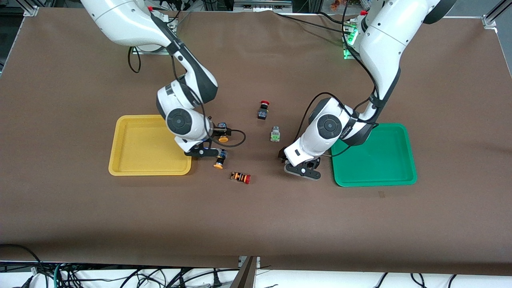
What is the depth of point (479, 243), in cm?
98.5
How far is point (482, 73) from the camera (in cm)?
122.7
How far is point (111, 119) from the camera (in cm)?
114.3
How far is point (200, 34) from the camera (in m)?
1.291
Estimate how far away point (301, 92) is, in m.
1.188
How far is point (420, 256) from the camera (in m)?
0.966
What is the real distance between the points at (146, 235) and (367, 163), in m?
0.922
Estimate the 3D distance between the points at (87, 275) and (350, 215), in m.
1.006
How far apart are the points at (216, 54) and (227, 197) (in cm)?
68.4
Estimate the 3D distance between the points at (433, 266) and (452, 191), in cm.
30.3
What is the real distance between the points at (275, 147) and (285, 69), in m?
0.389
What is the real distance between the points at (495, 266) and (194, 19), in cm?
165.1
